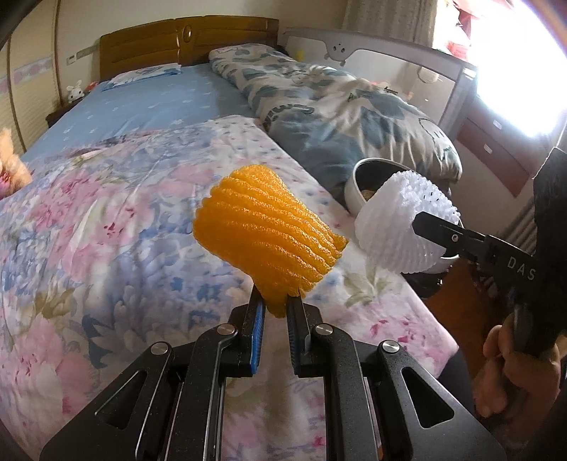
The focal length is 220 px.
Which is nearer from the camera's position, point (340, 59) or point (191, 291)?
point (191, 291)

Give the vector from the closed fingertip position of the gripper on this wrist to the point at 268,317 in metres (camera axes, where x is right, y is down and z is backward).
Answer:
(-0.004, 0.028, -0.025)

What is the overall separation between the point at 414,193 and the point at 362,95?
60.5cm

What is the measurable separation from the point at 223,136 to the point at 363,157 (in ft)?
0.81

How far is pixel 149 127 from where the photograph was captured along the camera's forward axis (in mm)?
546

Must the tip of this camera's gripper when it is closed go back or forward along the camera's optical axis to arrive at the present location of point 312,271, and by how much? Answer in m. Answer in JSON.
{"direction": "back", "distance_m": 0.028}

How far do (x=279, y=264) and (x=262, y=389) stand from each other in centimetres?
9.2

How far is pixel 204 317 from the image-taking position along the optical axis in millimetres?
150

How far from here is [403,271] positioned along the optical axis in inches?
6.08

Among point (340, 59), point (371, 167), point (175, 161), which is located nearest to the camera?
point (175, 161)

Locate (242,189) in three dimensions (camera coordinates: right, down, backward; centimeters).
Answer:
(-1.5, -2.2, -10.7)

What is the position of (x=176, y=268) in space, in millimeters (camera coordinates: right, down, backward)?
(-83, 31, -174)

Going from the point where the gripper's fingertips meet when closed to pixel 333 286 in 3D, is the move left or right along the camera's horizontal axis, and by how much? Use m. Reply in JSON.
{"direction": "right", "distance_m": 0.052}

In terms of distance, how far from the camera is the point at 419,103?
685 millimetres

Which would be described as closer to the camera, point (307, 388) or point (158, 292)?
point (307, 388)

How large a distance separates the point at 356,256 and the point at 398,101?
0.62 metres

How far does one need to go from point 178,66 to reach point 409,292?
2141 millimetres

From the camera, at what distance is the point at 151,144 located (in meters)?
0.31

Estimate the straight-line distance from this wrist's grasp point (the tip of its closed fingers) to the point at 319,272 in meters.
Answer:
0.04

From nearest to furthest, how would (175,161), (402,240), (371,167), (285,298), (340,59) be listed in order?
(285,298), (402,240), (175,161), (371,167), (340,59)

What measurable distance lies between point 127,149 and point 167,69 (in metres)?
1.65

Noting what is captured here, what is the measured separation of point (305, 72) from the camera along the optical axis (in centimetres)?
89.7

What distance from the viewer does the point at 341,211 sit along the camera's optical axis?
0.24 meters

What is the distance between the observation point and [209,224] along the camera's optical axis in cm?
10.5

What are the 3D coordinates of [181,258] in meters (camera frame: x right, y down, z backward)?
(-0.082, 0.023, -0.181)

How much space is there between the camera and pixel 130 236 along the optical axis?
18.9cm

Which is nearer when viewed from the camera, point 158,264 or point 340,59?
point 158,264
